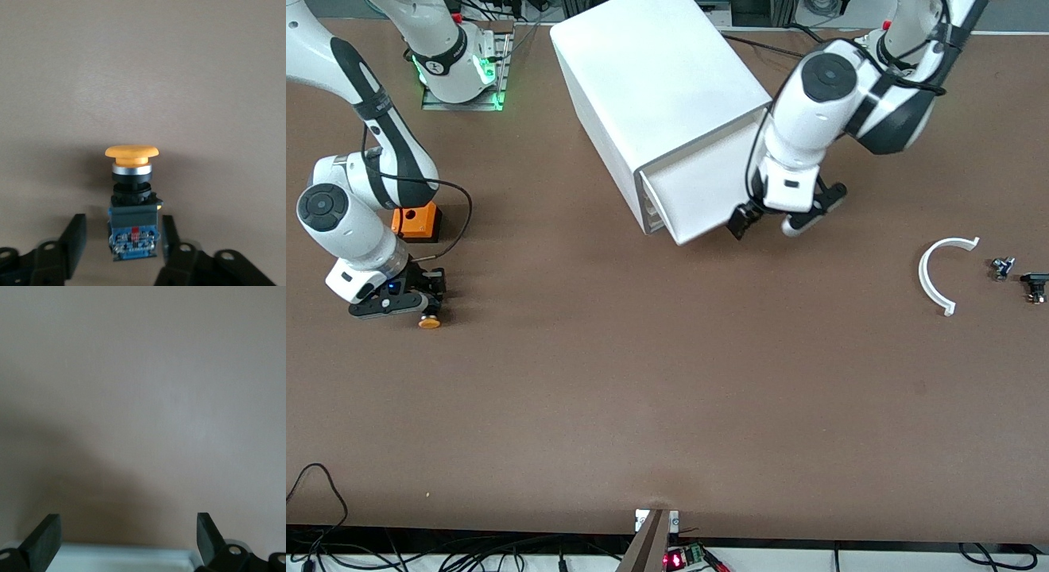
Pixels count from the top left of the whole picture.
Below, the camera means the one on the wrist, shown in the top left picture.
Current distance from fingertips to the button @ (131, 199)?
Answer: 2.1 centimeters
